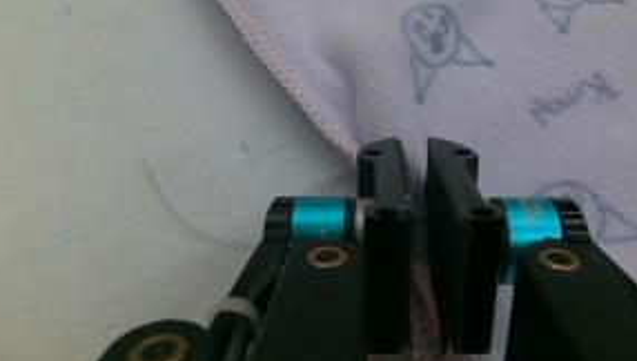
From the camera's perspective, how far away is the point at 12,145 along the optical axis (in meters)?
0.123

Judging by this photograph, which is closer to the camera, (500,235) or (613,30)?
(500,235)

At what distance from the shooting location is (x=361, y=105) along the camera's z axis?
10.9cm

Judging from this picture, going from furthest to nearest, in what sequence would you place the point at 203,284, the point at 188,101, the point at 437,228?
1. the point at 188,101
2. the point at 203,284
3. the point at 437,228

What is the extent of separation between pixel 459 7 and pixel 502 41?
0.69 inches

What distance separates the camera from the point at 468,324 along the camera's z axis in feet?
0.254

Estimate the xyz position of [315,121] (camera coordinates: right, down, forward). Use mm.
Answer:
(-1, -13, 108)

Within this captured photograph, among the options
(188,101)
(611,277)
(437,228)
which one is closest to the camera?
(611,277)

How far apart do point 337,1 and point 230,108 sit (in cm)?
4.8

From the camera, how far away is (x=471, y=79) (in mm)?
131

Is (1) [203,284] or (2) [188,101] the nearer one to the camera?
(1) [203,284]

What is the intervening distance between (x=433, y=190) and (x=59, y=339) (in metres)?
0.079

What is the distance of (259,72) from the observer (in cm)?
12.7

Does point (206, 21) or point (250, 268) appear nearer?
point (250, 268)

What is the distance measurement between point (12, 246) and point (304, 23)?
0.085m

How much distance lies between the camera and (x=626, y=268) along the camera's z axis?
0.346ft

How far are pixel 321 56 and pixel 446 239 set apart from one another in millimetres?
61

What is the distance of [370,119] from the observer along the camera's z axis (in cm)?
10.6

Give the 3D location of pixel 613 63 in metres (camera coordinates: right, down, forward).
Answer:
(0.088, -0.035, 0.134)

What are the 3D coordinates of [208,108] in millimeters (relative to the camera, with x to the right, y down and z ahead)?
(-28, -19, 127)

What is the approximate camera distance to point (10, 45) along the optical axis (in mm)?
138

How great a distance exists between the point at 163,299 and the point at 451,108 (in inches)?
3.29

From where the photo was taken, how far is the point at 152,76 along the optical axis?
13.3 cm
